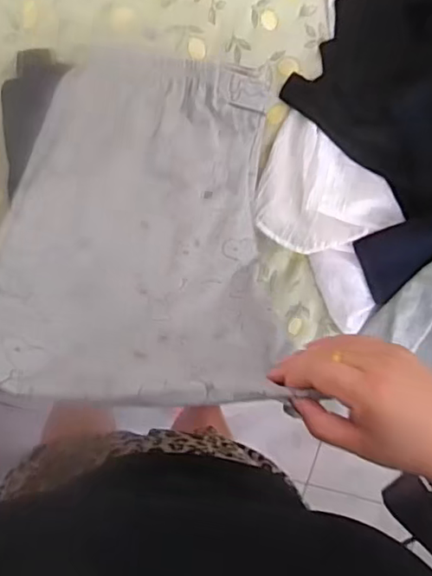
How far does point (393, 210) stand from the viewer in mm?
697

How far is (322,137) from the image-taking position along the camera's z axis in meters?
0.711

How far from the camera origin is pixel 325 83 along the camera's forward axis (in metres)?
0.706

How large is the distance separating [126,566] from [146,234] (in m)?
0.317

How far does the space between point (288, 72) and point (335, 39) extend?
0.215ft

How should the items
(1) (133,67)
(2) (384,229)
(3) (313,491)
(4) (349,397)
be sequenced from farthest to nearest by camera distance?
(3) (313,491) → (2) (384,229) → (1) (133,67) → (4) (349,397)

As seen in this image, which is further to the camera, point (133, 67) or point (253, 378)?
point (133, 67)

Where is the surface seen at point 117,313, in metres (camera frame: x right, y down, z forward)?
(-0.090, 0.023, 0.515)

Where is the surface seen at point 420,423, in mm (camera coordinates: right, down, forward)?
(132, 88, 388)

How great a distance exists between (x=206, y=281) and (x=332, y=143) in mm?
262

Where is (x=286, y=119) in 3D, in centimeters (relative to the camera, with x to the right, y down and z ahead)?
(8.6, -20.8, 71.6)

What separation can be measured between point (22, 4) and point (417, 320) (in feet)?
2.001

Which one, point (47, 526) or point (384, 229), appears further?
point (384, 229)

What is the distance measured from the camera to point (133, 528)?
0.500 metres

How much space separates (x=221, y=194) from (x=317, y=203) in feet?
0.469

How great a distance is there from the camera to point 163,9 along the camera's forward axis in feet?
2.232

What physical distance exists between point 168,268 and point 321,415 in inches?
9.53

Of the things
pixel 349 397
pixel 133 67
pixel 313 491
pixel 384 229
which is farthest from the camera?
pixel 313 491

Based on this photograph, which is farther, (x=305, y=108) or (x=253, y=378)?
(x=305, y=108)

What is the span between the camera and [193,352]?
47.1 centimetres

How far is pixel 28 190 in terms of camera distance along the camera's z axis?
59.5 cm

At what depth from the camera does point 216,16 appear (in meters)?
0.694

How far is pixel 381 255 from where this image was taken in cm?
71.7
